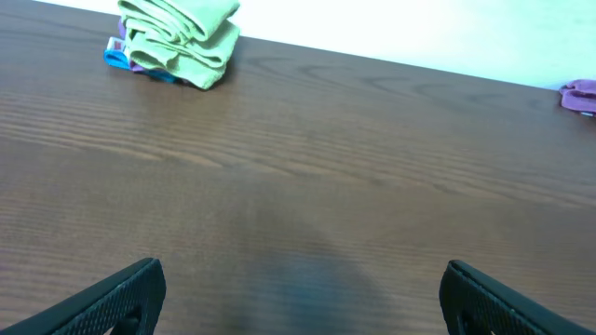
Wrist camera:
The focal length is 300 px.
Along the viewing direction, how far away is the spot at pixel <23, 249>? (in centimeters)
About 22.1 cm from the camera.
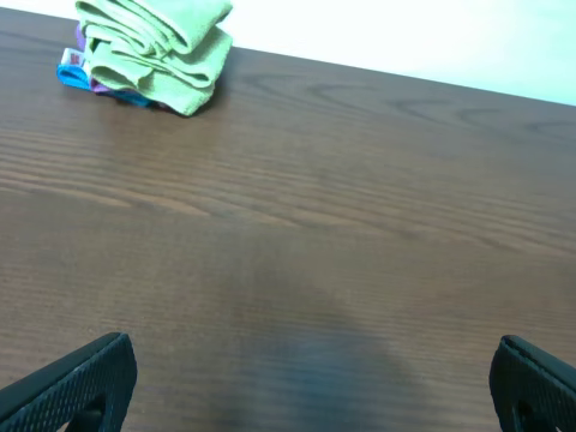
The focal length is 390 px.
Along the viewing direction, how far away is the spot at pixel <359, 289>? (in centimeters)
About 28.7 cm from the camera.
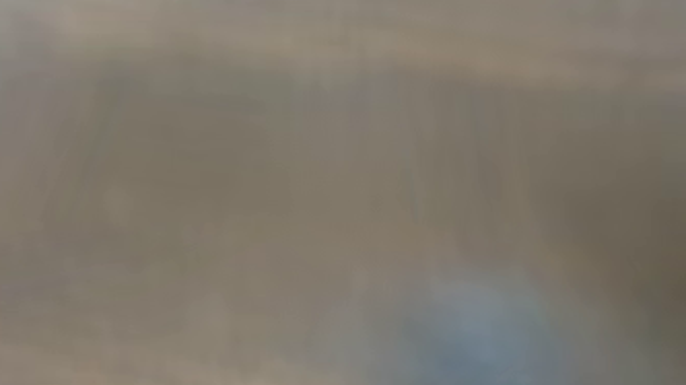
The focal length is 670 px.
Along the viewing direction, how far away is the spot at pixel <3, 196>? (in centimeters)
About 30.7 cm from the camera.
